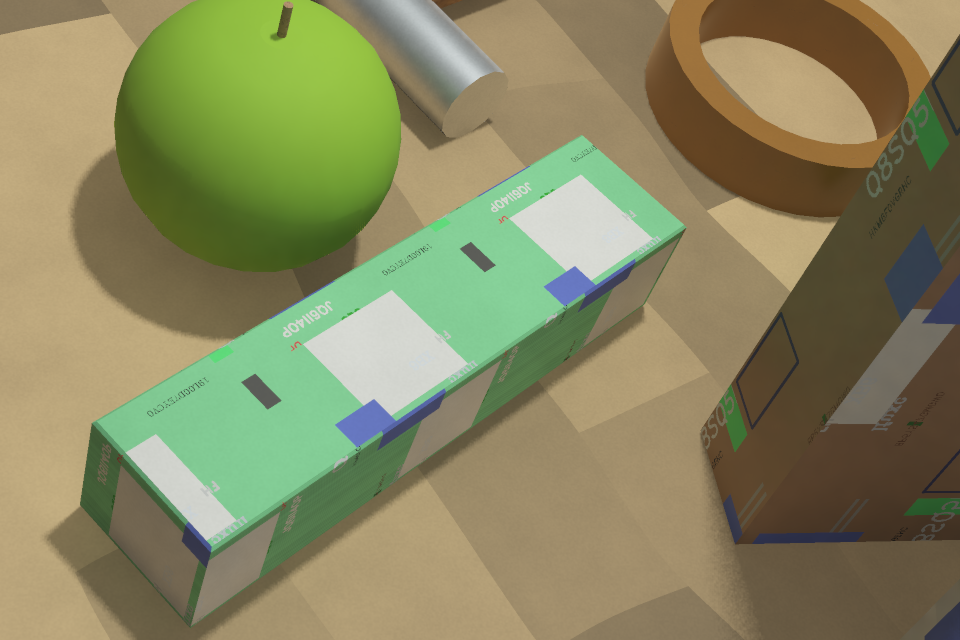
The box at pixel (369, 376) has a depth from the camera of 39.6 cm.
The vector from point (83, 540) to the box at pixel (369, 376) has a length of 7.9 cm.
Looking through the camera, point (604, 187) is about 46.0 cm away.
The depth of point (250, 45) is 40.9 cm.
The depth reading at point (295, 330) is 39.8 cm.
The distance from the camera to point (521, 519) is 42.7 cm.
